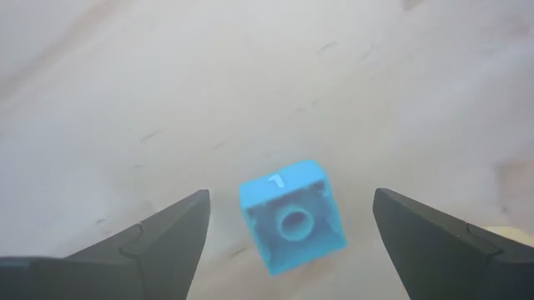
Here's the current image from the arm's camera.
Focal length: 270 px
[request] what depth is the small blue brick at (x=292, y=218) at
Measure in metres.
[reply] 0.103 meters.
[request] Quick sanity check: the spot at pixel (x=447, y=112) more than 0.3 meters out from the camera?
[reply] Nope.
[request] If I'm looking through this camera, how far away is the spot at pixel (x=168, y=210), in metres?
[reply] 0.084 meters.
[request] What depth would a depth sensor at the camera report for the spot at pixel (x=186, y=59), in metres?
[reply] 0.097 meters.
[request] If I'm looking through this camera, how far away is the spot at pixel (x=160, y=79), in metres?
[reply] 0.097 meters.
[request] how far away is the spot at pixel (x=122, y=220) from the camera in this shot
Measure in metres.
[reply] 0.110 meters.
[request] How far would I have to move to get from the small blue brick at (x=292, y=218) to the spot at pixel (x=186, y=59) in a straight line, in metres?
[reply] 0.070 meters.
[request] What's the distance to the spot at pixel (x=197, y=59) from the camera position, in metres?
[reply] 0.097 meters.
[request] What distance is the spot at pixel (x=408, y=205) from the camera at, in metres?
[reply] 0.088 meters.
